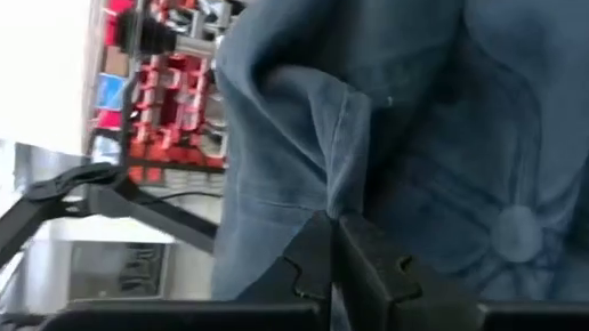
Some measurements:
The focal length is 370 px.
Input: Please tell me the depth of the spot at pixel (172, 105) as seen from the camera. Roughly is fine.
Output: ~215 cm
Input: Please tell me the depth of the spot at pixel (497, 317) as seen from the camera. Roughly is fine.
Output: ~3 cm
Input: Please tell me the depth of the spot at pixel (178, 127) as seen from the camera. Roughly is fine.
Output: ~218 cm
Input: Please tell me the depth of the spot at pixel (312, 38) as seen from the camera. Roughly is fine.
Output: ~13 cm
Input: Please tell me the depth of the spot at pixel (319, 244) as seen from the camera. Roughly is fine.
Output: ~8 cm
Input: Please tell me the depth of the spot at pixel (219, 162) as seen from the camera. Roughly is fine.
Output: ~267 cm
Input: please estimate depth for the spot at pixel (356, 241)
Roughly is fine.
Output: ~8 cm
